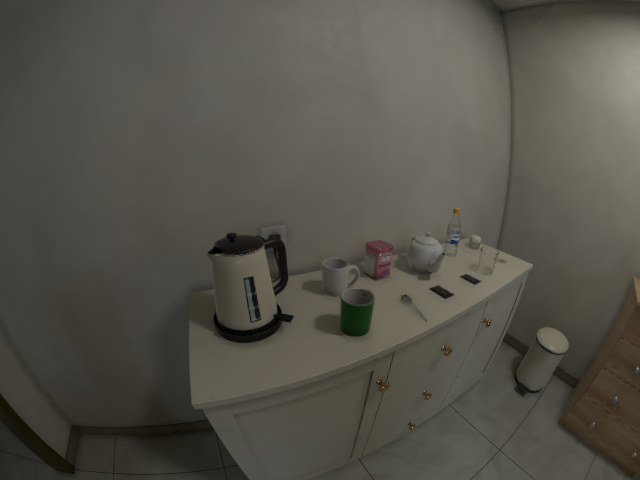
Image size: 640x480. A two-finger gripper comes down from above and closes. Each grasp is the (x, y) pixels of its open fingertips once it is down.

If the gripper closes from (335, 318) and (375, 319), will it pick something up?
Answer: No

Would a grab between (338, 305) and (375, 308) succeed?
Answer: Yes

